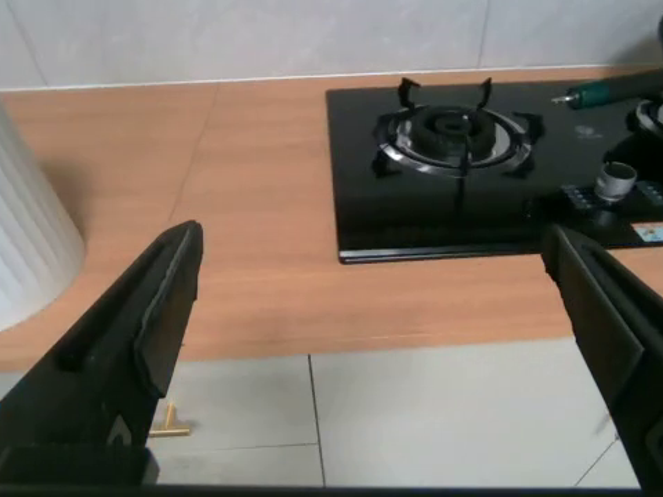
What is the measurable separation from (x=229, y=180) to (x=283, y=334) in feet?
0.813

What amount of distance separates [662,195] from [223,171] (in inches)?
21.61

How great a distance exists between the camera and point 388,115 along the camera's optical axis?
0.678 meters

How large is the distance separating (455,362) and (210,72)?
668 millimetres

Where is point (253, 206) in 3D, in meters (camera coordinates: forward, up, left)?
(0.543, 0.051, 0.093)

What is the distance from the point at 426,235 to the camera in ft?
1.650

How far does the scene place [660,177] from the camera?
0.567 m

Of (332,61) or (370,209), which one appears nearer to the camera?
(370,209)

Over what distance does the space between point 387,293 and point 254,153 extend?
293 mm

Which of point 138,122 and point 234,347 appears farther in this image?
point 138,122

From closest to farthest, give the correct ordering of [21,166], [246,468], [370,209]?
1. [21,166]
2. [370,209]
3. [246,468]

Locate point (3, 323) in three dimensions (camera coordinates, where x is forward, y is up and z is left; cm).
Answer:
(41.8, -6.9, 29.9)

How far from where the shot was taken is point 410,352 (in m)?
0.476

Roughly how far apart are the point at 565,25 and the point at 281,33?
0.517m

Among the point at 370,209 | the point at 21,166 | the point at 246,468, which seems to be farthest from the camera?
the point at 246,468

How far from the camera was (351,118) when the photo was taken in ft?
2.235

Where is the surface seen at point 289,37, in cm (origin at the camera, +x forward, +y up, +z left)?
(80.3, 37.4, 7.4)

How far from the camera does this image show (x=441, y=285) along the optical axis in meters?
0.458

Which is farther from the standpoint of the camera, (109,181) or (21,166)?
(109,181)

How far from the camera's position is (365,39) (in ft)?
2.666

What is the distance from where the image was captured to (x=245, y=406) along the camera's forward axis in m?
0.553

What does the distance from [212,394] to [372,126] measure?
1.385ft

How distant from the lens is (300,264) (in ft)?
1.565
